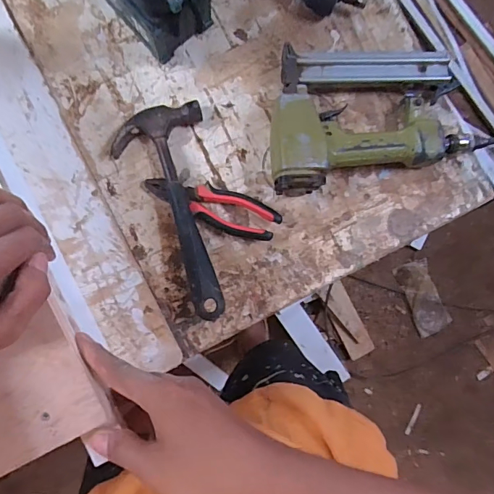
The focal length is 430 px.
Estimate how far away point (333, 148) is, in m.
0.476
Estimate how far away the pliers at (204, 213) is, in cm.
50.1
